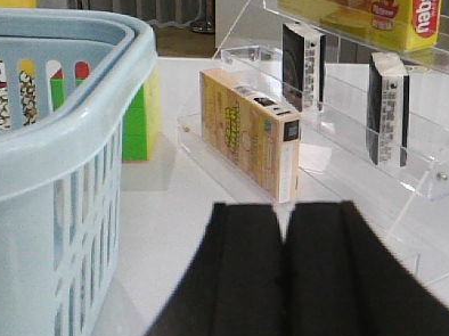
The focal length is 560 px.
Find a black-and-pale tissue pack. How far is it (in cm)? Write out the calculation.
Pixel: (385, 109)
Endpoints: (387, 52), (387, 161)
Span in the image = 161 − 52 = 109 px
Physical span ≈ 8.2 cm
Depth = focal length × physical span ÷ span in the image = 560 × 8.2 ÷ 109 = 42.1 cm
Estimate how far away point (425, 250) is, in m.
0.453
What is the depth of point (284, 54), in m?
0.532
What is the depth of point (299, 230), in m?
0.104
